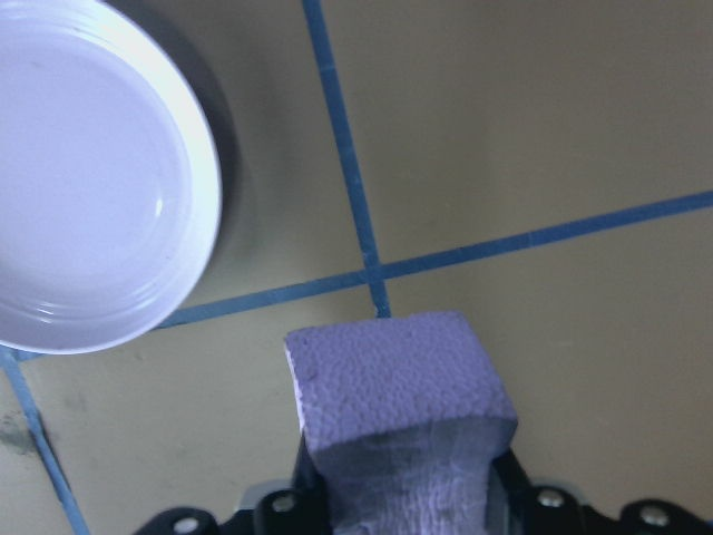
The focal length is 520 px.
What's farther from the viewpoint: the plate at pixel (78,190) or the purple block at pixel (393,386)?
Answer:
The plate.
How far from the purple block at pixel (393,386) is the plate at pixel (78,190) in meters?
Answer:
0.244 metres.
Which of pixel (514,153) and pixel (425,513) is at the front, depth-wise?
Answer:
Pixel (425,513).
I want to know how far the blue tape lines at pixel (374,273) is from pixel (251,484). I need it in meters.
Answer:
0.170 metres.
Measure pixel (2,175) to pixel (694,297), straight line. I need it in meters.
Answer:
0.422 metres.
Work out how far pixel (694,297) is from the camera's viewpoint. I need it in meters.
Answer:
0.324 metres.
